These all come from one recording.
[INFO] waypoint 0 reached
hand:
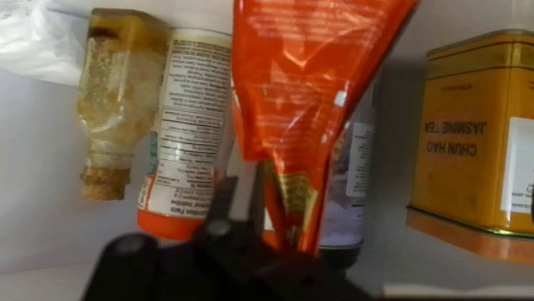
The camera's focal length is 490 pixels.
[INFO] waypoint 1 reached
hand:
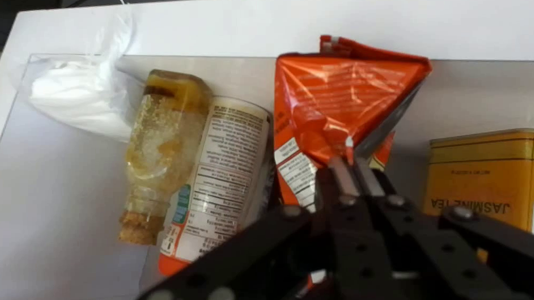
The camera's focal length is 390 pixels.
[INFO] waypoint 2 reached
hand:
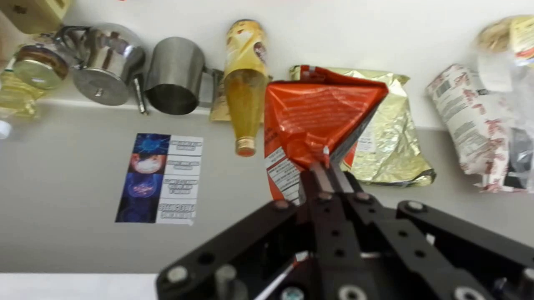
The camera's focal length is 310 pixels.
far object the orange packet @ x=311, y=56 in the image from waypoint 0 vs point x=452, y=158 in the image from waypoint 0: point x=452, y=158 in the image from waypoint 0
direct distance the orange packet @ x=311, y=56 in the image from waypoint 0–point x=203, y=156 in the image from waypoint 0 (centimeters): 18.5
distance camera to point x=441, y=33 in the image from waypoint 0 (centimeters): 25.5
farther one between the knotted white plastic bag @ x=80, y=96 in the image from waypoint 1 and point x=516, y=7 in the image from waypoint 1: knotted white plastic bag @ x=80, y=96 in the image from waypoint 1
